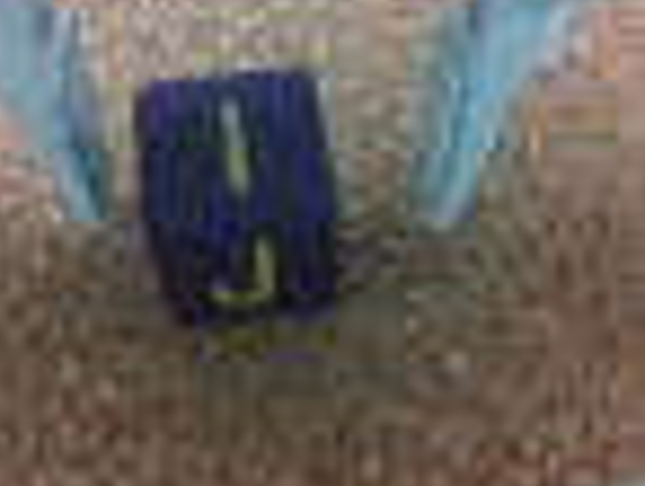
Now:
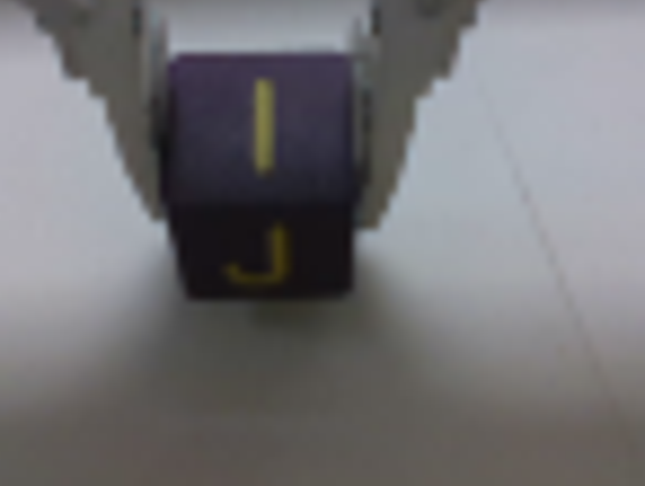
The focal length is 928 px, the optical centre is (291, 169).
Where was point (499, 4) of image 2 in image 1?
out of view
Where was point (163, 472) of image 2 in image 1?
out of view
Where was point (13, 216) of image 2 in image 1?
out of view
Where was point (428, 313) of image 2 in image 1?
out of view
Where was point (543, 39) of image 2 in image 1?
out of view
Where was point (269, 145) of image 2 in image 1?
moved
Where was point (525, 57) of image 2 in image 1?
out of view
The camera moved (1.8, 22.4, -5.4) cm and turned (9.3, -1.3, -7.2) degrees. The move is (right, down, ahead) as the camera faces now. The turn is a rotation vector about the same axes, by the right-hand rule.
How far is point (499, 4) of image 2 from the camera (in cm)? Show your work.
Same point in image 1: out of view, so can't triangulate
Depth ≈ 28.0 cm
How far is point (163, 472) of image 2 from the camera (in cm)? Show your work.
Same point in image 1: out of view, so can't triangulate
Depth ≈ 16.9 cm
